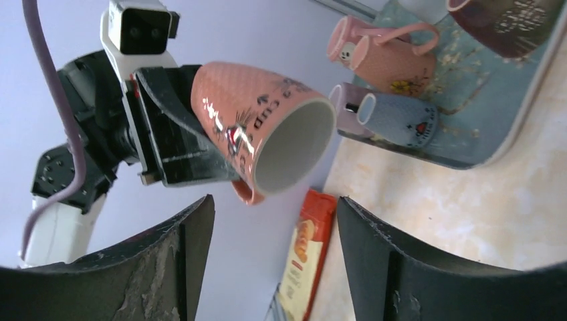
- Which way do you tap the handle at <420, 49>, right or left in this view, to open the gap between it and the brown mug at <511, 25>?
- Left
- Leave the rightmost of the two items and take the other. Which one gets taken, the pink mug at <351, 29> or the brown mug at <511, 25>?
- The pink mug
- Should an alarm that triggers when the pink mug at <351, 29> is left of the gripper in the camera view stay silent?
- Yes
